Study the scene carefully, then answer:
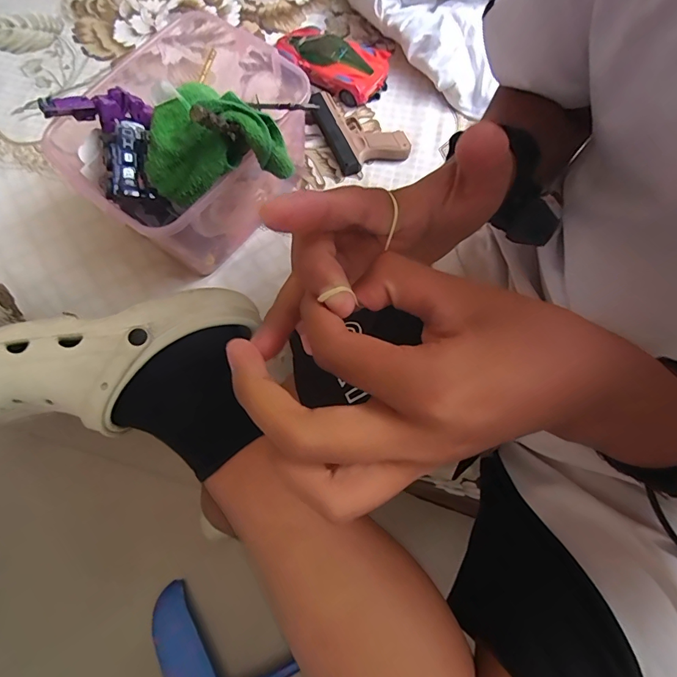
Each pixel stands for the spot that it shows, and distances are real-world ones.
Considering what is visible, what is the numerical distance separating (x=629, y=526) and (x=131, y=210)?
540 millimetres

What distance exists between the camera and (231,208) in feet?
1.588

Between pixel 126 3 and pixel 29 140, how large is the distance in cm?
30.8

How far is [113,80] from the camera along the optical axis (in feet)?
2.116

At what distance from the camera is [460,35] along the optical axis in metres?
0.580

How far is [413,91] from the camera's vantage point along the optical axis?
2.065ft

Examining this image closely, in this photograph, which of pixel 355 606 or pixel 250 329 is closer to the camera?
pixel 355 606

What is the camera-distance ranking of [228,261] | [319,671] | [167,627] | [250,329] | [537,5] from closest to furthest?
[537,5] → [319,671] → [250,329] → [228,261] → [167,627]

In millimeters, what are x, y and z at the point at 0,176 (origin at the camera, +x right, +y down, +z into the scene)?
(-489, -235, 597)

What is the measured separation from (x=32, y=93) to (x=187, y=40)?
0.843 feet

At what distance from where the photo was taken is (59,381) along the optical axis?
1.164 ft

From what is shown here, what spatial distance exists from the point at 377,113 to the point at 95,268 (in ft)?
1.505

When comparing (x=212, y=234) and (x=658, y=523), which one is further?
(x=212, y=234)

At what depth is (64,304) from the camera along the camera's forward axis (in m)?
0.532

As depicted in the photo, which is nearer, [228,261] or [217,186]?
[217,186]

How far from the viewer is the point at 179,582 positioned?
84.9 centimetres

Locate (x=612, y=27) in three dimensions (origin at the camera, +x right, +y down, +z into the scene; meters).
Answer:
(0.160, -0.183, 0.241)

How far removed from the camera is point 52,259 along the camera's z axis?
1.797 feet

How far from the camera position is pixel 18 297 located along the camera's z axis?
54.7cm

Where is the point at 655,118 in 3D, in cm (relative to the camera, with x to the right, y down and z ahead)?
(18.2, -12.7, 23.7)

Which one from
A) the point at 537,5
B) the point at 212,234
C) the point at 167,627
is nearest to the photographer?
the point at 537,5

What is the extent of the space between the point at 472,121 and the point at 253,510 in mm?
607

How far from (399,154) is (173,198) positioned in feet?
1.089
